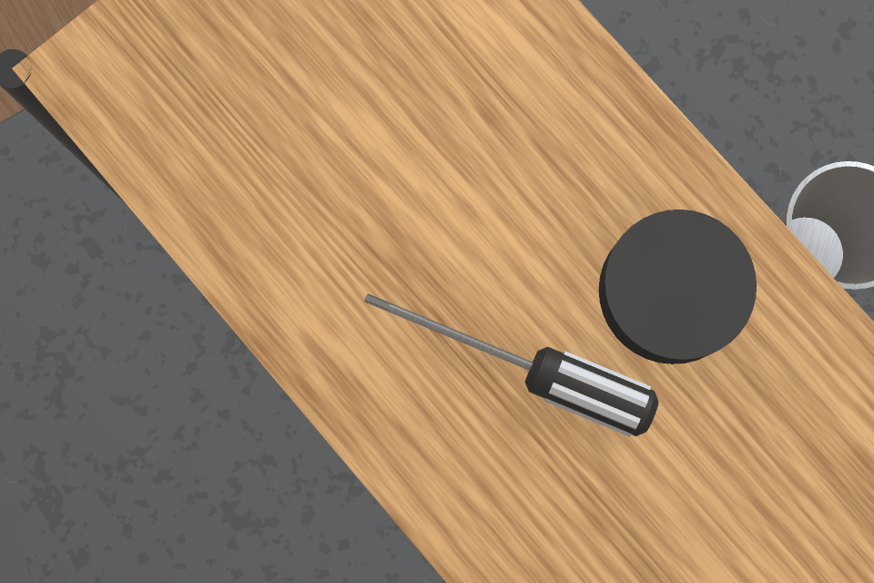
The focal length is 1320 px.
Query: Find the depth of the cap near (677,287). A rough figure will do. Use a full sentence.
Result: Along the camera's viewing axis, the cap near (677,287) is 21 inches out.
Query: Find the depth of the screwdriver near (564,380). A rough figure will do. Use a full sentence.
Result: Along the camera's viewing axis, the screwdriver near (564,380) is 20 inches out.
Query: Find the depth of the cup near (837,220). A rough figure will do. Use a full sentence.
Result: Along the camera's viewing axis, the cup near (837,220) is 33 inches out.
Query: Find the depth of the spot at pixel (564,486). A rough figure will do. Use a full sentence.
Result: Along the camera's viewing axis, the spot at pixel (564,486) is 21 inches out.
